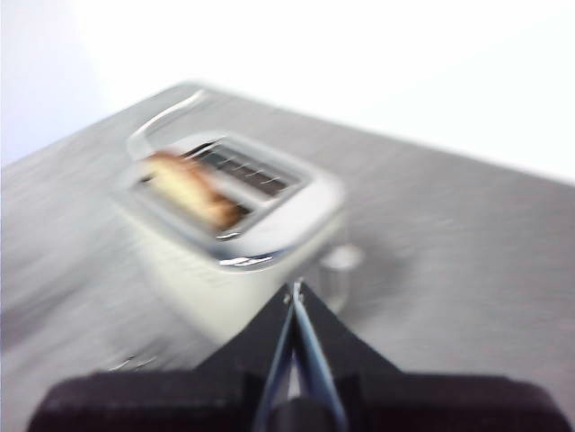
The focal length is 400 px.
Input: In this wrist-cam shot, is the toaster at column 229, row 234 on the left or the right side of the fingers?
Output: Confirmed: left.
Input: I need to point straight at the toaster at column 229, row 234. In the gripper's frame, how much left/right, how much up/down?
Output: Move the gripper 6.0 centimetres to the left and 7.9 centimetres down.
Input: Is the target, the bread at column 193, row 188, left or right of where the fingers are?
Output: Left, judging by the image.
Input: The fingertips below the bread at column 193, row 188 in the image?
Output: Yes.
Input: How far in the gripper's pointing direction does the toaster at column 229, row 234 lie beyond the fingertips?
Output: I'd say 23.5 centimetres.
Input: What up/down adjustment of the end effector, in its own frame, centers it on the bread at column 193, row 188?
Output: In the end effector's frame, the vertical correction needed to align with the bread at column 193, row 188 is 4.6 centimetres down.
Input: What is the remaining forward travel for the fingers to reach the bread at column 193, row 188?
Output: 26.9 centimetres ahead.
